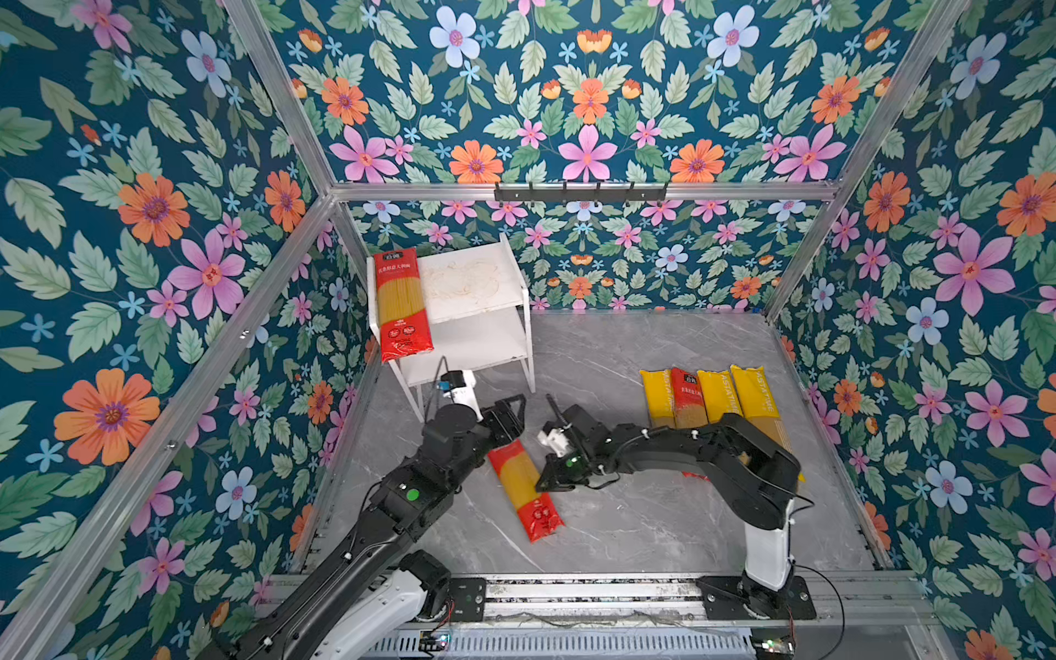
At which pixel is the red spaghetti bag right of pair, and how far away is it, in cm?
(403, 323), 72.1 cm
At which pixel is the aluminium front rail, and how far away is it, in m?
(678, 599), 0.765 m
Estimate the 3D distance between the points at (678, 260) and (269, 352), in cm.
99.7
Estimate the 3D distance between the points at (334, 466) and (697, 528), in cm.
85.6
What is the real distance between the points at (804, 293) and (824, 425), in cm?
36.0
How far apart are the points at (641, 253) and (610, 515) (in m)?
0.678
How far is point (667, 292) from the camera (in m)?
1.217
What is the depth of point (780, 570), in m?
0.605
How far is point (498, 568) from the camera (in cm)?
80.0
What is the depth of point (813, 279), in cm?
107.8
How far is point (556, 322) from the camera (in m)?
1.216
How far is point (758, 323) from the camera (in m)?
1.221
